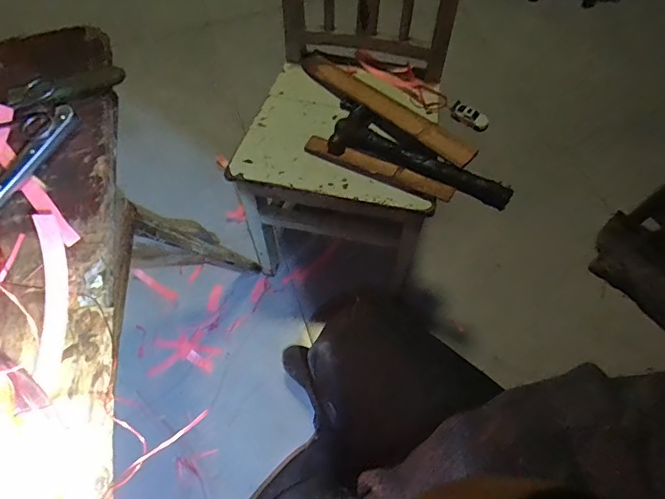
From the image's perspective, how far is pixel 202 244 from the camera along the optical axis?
81.0cm

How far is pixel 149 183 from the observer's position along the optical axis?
1348 mm

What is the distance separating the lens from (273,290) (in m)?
1.040

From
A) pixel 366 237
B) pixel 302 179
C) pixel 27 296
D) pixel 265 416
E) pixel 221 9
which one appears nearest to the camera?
pixel 27 296

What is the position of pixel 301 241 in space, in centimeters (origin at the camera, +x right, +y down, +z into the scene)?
(-7.1, -1.7, 104.2)

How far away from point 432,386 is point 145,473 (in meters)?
0.637

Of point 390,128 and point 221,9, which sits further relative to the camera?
point 221,9

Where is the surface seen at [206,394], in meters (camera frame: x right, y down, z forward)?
(-0.264, 0.304, 0.946)

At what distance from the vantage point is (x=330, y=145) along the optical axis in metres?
0.748

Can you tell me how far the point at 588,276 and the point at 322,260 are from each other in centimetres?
59.6

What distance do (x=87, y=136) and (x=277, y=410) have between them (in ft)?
2.160

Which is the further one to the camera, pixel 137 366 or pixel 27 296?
pixel 137 366

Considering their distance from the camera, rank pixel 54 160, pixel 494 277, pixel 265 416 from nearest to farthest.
1. pixel 54 160
2. pixel 265 416
3. pixel 494 277

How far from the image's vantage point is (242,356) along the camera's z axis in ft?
3.233

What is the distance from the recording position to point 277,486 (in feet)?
2.314

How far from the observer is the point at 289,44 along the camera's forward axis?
850mm

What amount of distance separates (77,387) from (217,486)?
1.999 feet

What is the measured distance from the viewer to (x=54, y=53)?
0.504 metres

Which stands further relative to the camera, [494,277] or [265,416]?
[494,277]

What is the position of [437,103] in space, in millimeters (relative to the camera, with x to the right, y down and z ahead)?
(187, -260, 806)

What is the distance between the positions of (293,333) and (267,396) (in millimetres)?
142

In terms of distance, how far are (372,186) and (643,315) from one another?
0.716 metres

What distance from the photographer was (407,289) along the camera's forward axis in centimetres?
99.5
